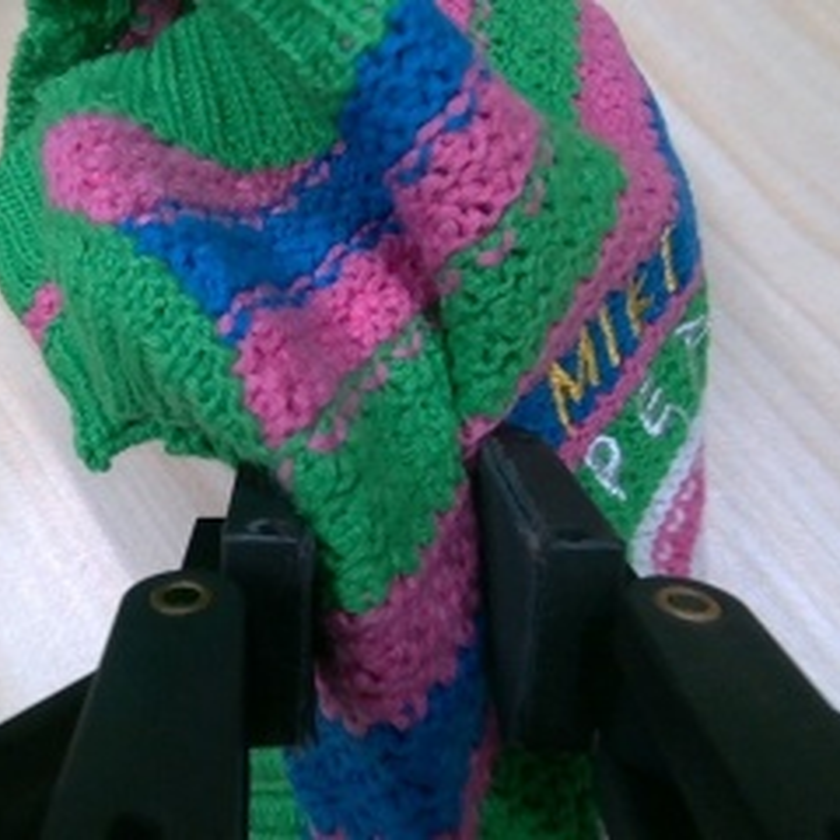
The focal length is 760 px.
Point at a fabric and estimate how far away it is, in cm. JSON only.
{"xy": [327, 218], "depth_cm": 8.8}
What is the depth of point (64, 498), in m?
0.18
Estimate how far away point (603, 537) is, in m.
0.07
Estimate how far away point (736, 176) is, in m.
0.17
